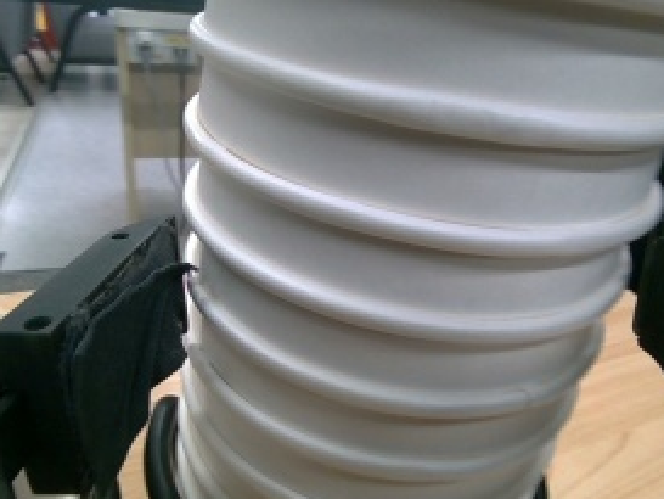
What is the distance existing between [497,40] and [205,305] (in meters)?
0.054

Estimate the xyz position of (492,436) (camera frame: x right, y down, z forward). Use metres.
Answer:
(0.026, 0.031, 0.086)

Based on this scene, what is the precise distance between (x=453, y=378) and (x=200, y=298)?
39mm

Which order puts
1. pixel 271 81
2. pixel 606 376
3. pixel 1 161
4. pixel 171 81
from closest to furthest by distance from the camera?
pixel 271 81 < pixel 606 376 < pixel 171 81 < pixel 1 161

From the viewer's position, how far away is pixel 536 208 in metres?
0.057

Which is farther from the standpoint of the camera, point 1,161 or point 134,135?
point 1,161

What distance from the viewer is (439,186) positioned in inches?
2.19

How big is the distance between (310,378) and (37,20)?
3.927 m

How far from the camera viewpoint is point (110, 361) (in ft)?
0.248

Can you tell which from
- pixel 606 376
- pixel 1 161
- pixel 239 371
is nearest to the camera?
pixel 239 371

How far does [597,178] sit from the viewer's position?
58 mm

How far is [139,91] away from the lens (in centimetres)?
141.5

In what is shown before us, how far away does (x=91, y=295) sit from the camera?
73 mm

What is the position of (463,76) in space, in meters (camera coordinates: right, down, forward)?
(0.013, -0.017, 0.050)

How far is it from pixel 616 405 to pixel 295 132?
365 millimetres

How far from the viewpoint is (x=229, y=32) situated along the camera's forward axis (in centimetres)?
6.2

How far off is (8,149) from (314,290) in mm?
2691

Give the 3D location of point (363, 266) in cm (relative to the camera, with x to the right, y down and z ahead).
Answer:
(0.4, 0.2, 6.2)

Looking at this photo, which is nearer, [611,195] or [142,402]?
[611,195]

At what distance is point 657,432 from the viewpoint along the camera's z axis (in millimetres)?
329

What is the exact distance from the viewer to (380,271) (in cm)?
6.1

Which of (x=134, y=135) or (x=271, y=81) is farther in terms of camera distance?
(x=134, y=135)

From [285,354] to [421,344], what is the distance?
25 mm
